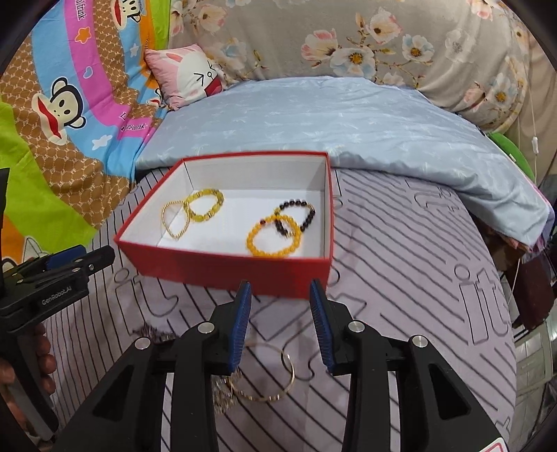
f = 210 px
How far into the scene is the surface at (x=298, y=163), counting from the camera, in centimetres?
29.3 centimetres
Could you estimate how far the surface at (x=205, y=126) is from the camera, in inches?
19.2 inches
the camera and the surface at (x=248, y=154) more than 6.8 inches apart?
Yes
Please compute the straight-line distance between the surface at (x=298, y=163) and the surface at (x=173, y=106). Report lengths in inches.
30.6 inches
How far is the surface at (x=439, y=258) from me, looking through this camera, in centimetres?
21.3 centimetres
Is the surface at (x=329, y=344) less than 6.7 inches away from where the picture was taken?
Yes
